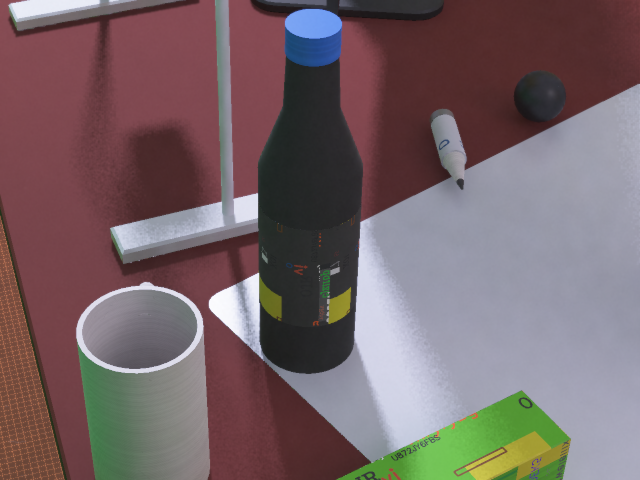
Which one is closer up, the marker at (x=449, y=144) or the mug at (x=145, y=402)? the mug
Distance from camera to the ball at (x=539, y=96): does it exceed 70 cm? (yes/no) yes
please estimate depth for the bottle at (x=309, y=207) 74.5 cm
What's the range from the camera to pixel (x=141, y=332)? 74.2 cm
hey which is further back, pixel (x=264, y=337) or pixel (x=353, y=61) pixel (x=353, y=61)
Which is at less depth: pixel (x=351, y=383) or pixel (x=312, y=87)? pixel (x=312, y=87)
